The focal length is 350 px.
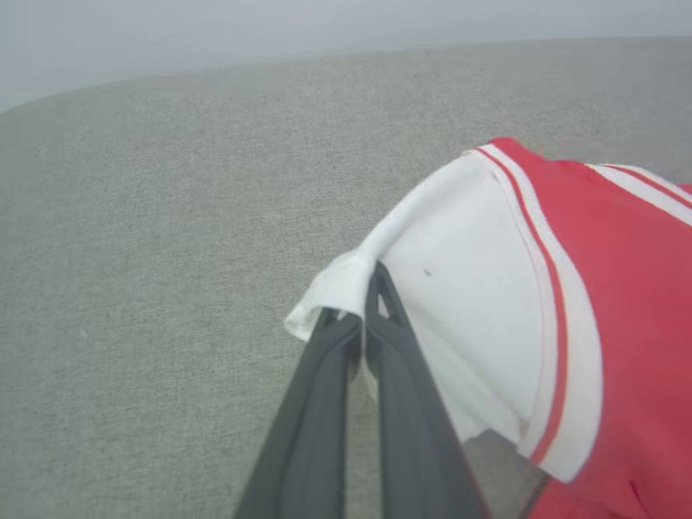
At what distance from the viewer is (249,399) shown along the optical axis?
0.608ft

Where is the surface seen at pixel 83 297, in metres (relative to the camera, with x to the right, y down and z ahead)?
(-0.158, 0.023, 0.222)

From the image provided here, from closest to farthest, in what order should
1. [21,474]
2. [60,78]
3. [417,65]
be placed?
[21,474]
[417,65]
[60,78]

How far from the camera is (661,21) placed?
48.0cm

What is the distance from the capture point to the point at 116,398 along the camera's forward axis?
191mm

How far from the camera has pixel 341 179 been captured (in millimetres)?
250

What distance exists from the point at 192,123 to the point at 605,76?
1.225 ft

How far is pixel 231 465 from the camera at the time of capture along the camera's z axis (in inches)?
6.83

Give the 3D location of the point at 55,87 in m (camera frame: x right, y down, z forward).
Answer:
(-0.403, -0.238, 0.495)

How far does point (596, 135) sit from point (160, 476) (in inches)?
14.11

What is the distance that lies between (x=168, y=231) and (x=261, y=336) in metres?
0.101

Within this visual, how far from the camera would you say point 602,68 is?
30.5 cm

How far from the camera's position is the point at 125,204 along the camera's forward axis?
256 millimetres

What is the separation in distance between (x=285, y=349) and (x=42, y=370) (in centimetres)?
13.6

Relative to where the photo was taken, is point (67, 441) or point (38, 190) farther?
point (38, 190)

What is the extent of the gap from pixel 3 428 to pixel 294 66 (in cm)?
33.7

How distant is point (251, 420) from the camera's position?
0.181 metres

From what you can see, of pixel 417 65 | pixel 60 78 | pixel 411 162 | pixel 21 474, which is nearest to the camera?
pixel 21 474

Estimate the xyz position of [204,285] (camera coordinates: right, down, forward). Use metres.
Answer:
(-0.084, 0.015, 0.217)

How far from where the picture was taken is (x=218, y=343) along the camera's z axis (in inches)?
7.85

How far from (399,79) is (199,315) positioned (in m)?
0.256

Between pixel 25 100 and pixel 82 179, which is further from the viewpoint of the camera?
pixel 25 100
